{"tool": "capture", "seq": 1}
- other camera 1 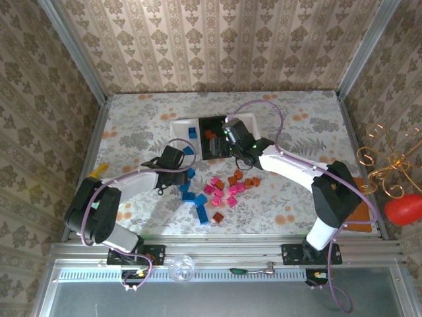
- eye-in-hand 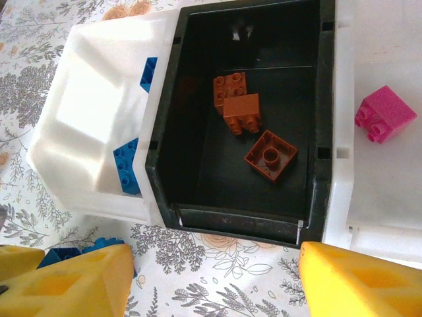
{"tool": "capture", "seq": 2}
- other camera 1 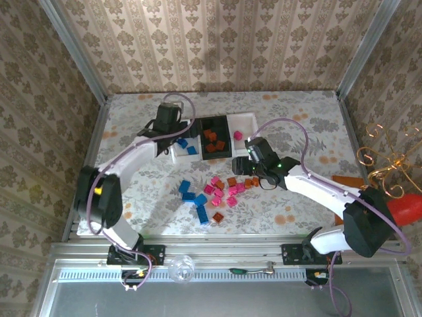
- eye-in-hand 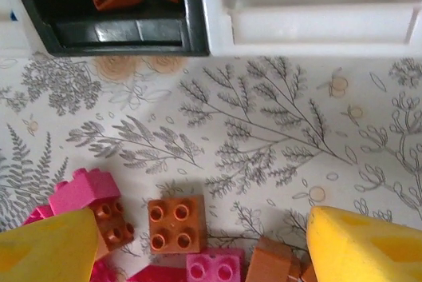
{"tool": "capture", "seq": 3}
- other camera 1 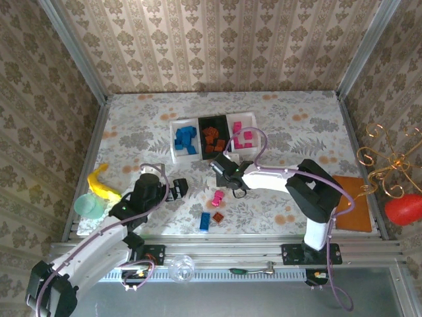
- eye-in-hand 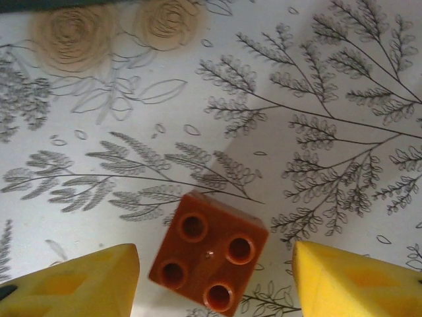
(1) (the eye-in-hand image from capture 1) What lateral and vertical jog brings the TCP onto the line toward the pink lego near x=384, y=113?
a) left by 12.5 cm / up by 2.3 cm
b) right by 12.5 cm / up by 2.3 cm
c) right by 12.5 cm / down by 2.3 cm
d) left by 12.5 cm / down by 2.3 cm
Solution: b
